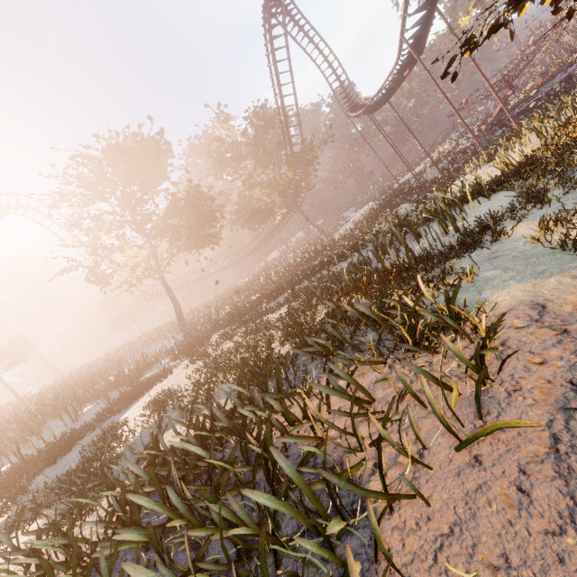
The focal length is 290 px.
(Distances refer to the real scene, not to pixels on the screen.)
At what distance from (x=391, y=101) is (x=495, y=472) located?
94.8 meters

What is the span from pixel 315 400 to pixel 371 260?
879cm

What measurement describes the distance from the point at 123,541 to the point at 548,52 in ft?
220

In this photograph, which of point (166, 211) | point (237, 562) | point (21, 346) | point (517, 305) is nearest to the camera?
point (237, 562)

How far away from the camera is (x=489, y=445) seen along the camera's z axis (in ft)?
7.66

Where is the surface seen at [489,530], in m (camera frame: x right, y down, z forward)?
(1.27, 1.53, 1.82)

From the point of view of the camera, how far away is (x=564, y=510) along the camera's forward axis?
5.66ft

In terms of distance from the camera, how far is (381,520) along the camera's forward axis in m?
2.25

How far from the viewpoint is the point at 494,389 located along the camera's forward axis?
9.33ft

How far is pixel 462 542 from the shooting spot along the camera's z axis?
6.05ft

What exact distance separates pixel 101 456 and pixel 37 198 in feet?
61.8

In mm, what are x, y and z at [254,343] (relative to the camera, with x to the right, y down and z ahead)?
(-1100, 1805, 9391)

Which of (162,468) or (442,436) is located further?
(162,468)

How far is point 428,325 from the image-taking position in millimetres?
3953

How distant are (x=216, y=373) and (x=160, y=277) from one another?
46.0 ft

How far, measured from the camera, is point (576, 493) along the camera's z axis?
5.82ft

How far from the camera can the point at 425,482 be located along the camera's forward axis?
2328 mm

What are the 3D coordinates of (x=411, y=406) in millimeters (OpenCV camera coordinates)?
(1374, 1313, 3221)

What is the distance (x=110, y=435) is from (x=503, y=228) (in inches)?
494

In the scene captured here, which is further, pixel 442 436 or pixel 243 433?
pixel 243 433

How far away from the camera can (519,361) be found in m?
3.01

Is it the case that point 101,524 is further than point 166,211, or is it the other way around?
point 166,211

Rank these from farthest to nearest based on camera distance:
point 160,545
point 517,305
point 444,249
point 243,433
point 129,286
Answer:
point 129,286
point 444,249
point 243,433
point 517,305
point 160,545
